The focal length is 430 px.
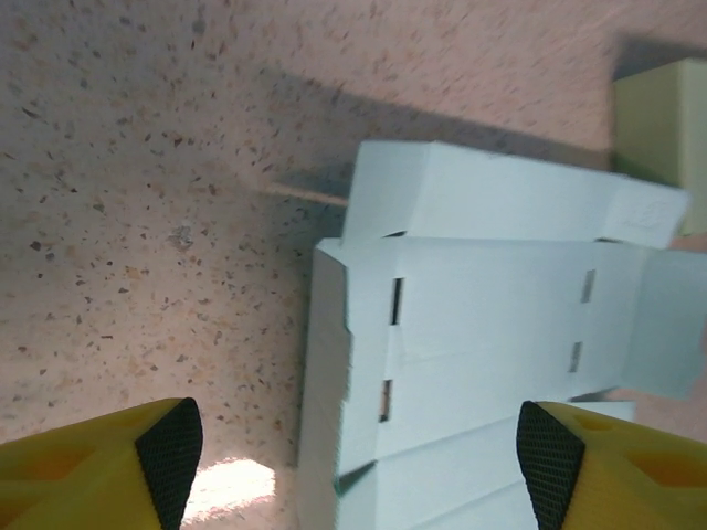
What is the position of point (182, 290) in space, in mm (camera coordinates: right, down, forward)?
(-58, 9, 145)

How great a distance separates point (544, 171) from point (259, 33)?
0.137 meters

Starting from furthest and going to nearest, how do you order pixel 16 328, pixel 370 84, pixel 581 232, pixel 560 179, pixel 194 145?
pixel 581 232, pixel 560 179, pixel 370 84, pixel 194 145, pixel 16 328

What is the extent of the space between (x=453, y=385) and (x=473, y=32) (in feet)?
0.573

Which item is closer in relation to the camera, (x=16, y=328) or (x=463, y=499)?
(x=16, y=328)

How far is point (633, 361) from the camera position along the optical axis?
285 millimetres

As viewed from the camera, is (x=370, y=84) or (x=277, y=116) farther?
(x=370, y=84)

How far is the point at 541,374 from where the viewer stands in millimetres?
247

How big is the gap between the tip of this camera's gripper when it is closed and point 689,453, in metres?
0.058

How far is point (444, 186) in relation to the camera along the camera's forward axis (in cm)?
17.2

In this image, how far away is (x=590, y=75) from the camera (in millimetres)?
265

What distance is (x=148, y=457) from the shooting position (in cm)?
7.2

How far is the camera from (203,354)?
150 mm

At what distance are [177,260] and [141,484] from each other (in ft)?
0.284

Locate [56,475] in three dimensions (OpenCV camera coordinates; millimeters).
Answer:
(-49, 35, 70)

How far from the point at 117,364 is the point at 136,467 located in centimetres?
7.9

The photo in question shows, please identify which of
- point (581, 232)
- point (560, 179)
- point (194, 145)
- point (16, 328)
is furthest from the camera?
point (581, 232)

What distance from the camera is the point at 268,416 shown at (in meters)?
0.164

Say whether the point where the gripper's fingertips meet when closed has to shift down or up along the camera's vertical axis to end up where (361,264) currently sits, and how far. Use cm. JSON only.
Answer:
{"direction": "up", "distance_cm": 3.4}

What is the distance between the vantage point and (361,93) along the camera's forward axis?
17.8cm

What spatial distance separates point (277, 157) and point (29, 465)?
121mm

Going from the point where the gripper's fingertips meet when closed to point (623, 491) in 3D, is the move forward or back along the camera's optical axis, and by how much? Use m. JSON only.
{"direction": "back", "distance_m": 0.035}

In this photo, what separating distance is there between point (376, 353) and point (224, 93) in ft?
0.380

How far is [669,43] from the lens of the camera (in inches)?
12.43

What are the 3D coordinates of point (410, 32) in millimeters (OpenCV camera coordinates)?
(25, -103, 189)

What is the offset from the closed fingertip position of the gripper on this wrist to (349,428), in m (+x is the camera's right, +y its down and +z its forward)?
(-0.003, 0.035, 0.088)
